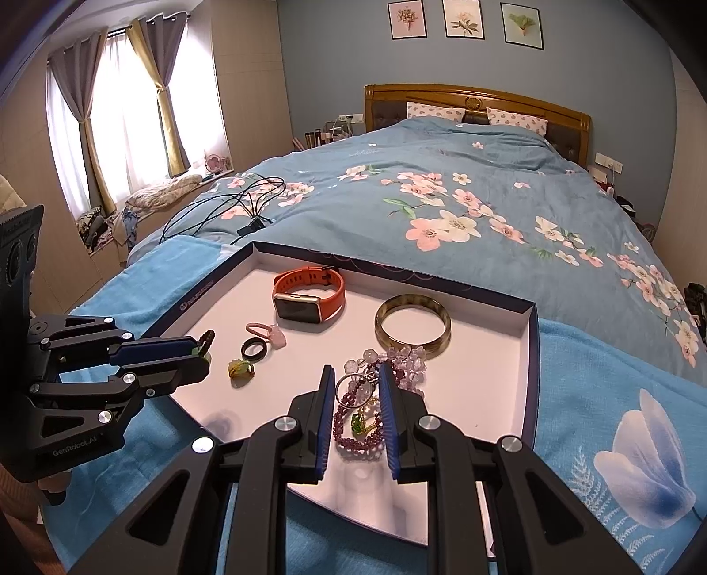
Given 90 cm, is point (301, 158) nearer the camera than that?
No.

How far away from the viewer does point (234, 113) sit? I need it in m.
Around 1.775 m.

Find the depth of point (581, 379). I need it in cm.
Around 15.4 cm.

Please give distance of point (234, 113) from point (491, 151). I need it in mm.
Around 2093 mm.

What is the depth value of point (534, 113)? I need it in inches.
Around 46.9 in.

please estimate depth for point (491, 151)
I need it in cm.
Around 114.8 cm.

